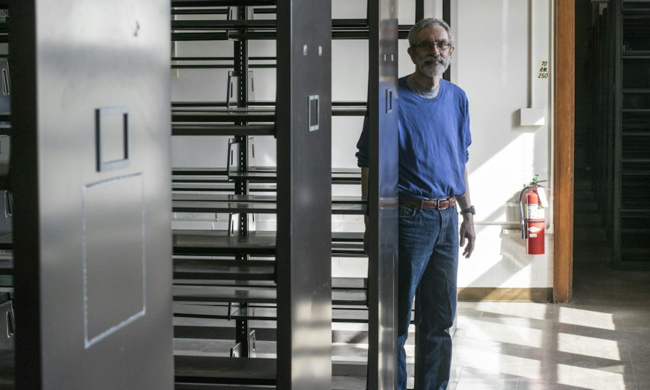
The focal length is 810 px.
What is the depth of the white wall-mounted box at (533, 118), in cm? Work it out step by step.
Edges: (519, 117), (545, 117)
Physical size ~ 19.1 cm
Size in the image = 545 - 519 = 26 px
Distance = focal length * physical size / size in the image = 810 * 19.1 / 26 = 595.0 cm
